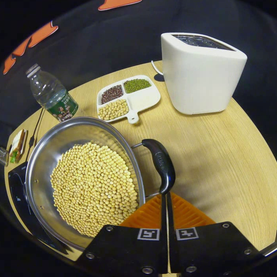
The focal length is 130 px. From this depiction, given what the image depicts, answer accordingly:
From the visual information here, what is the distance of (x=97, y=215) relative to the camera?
177mm

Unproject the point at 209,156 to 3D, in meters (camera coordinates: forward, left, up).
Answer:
(0.193, -0.118, -0.032)

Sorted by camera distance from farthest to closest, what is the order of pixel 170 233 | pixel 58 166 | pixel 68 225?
pixel 58 166 > pixel 68 225 > pixel 170 233

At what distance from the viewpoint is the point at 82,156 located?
0.807 ft

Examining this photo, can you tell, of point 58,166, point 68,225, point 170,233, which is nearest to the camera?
point 170,233

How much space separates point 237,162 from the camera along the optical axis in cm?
17.0

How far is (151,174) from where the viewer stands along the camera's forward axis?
0.204 m

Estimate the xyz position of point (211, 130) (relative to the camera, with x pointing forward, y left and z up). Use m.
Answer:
(0.218, -0.136, 0.021)

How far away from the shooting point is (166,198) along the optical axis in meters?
0.118

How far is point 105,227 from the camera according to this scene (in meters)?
0.064

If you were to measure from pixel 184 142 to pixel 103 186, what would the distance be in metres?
0.168

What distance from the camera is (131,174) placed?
0.638ft

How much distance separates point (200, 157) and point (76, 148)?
0.809 ft

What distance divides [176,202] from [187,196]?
7.9 centimetres

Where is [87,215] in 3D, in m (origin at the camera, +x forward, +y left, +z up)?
(0.184, 0.100, -0.152)

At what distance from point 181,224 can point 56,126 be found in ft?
0.880

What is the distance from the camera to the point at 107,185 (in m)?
0.199

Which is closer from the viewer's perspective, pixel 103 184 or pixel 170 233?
pixel 170 233

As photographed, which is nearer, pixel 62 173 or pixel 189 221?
pixel 189 221

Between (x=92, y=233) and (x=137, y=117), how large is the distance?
26.8 cm

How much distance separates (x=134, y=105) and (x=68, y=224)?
1.069 ft

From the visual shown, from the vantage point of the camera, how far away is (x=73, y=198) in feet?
0.683
